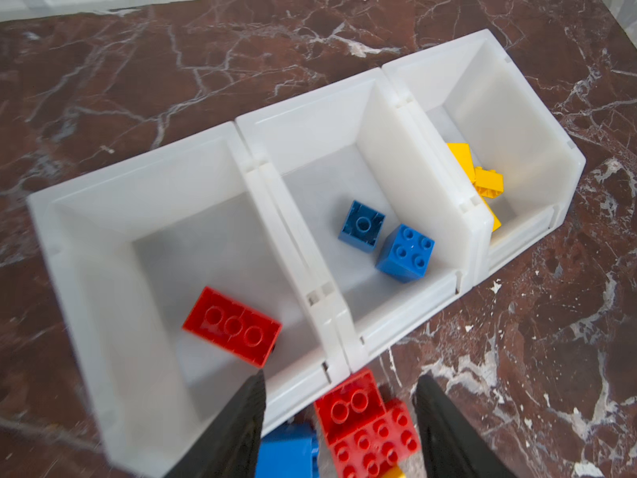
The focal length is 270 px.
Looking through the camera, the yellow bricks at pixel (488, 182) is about 26.1 cm away.
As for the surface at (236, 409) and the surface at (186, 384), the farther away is the surface at (186, 384).
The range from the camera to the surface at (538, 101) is 21.6 cm.
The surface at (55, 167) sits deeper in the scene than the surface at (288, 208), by 8.0 cm.
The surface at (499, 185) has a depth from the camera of 26.1 cm.
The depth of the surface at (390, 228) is 25.7 cm.
